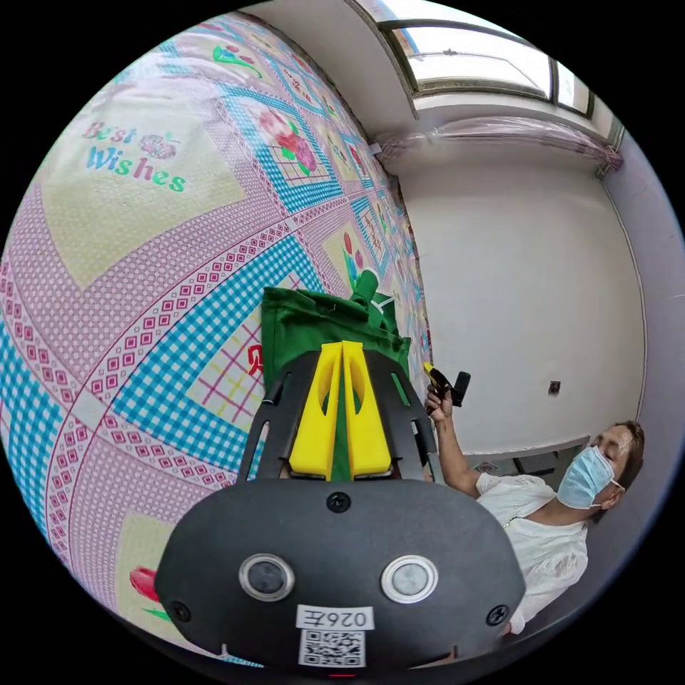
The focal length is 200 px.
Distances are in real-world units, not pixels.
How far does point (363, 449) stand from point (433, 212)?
184.7 cm

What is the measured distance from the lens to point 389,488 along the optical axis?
4.9 centimetres

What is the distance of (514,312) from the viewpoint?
1.144 metres

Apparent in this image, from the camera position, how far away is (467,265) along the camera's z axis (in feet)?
4.177

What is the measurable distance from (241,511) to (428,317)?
1615mm

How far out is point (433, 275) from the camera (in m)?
1.416

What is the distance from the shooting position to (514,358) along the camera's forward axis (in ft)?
3.860

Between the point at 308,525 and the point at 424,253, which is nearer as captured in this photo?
the point at 308,525

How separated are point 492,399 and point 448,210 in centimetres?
152.8

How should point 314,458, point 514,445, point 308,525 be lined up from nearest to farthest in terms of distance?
point 308,525 < point 314,458 < point 514,445

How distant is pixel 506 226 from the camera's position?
3.468ft

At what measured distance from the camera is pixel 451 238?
1297mm

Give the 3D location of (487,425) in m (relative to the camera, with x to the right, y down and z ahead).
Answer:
(1.141, 0.607, 1.300)

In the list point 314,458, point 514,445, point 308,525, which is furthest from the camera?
point 514,445

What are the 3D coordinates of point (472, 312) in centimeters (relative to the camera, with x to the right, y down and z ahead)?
(94.9, -27.1, 130.6)

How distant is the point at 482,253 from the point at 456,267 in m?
0.243

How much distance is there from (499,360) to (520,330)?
0.280 m

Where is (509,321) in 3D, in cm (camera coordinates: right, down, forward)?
(120.1, -20.4, 117.3)

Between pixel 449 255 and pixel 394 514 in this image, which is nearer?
pixel 394 514

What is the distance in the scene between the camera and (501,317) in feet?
3.929

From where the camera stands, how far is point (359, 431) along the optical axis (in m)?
0.074

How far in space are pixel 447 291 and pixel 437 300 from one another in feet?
0.351
